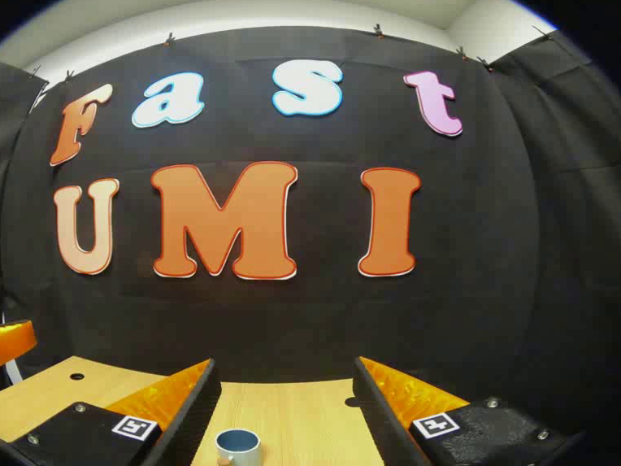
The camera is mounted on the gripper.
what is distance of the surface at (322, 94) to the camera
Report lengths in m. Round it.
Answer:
0.66 meters, roughly.
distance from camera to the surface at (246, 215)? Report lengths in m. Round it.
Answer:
Somewhere near 0.62 meters.
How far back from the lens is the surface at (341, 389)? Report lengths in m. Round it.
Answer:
Maybe 0.61 meters.
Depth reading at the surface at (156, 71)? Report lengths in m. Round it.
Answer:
Maybe 0.61 meters.
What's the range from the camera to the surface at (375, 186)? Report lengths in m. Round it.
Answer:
The surface at (375, 186) sits about 0.65 meters away.
